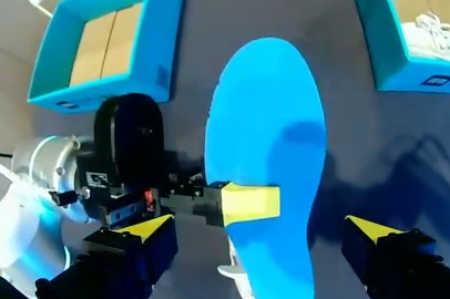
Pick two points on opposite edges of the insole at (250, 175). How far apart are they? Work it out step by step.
True size ≈ 8.2 cm
Opposite edges: (205, 173), (319, 179)
Size in the image = √((319 − 205)² + (179 − 173)²) = 114 px
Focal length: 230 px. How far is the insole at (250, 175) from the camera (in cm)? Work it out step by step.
Distance = focal length × true size / size in the image = 230 × 8.2 / 114 = 16.5 cm
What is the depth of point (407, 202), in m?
0.369
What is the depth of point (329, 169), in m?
0.395
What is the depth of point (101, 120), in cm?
15.0
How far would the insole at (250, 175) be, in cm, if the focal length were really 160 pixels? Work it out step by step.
Distance = focal length × true size / size in the image = 160 × 8.2 / 114 = 11.5 cm
